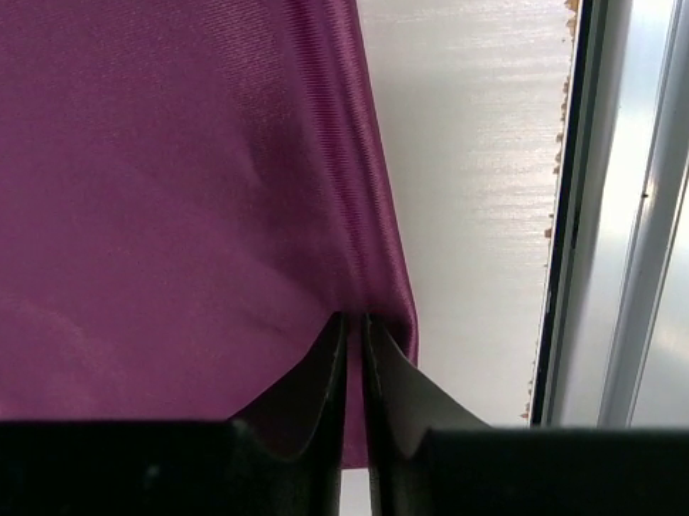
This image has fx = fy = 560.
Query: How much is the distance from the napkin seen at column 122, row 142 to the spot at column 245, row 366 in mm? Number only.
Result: 70
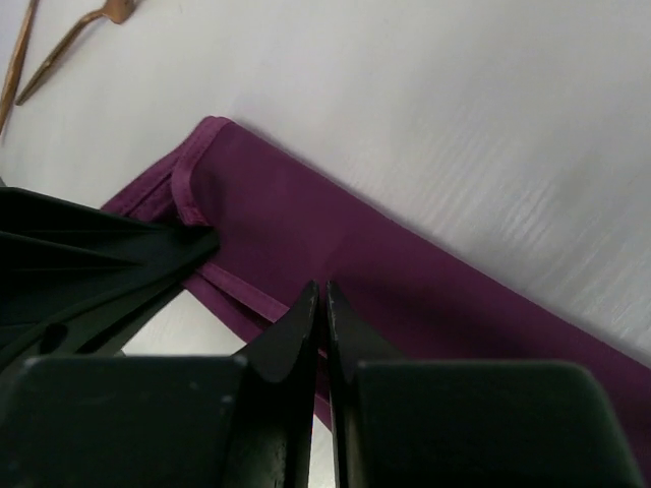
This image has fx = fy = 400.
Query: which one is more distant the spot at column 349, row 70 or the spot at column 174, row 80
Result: spot at column 174, row 80
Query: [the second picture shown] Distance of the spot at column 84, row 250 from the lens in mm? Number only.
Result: 141
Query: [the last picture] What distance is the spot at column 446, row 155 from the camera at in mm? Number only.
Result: 155
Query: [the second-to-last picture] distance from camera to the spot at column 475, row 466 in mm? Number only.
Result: 32
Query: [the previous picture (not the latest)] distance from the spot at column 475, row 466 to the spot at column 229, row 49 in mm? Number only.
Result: 105
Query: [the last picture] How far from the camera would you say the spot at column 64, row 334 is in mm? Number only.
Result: 116
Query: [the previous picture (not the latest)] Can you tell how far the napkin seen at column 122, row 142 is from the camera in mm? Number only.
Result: 130
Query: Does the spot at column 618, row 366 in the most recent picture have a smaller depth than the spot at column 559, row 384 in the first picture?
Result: yes
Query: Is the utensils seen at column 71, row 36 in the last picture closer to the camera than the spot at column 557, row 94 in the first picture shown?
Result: no
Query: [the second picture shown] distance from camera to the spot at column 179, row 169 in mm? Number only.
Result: 190
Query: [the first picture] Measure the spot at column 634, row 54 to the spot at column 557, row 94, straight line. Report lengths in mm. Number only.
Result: 17
